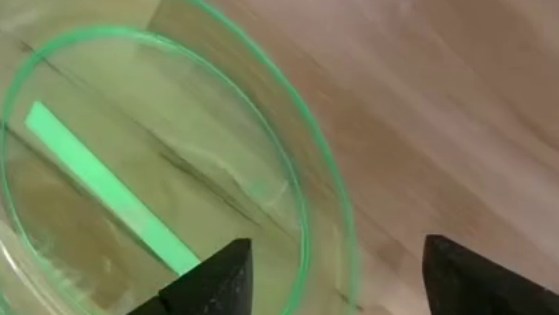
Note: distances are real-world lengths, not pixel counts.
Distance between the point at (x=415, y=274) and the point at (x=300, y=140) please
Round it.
Approx. 5 centimeters
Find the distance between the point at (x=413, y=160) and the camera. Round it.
Approx. 11 centimeters
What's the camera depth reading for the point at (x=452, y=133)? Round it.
Approx. 11 centimeters
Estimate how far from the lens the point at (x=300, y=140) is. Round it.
Approx. 12 centimeters
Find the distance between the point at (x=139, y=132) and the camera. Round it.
Approx. 14 centimeters
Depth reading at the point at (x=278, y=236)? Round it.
Approx. 14 centimeters
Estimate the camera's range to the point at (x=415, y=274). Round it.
Approx. 12 centimeters
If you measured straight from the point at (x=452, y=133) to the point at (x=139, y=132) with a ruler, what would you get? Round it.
Approx. 9 centimeters
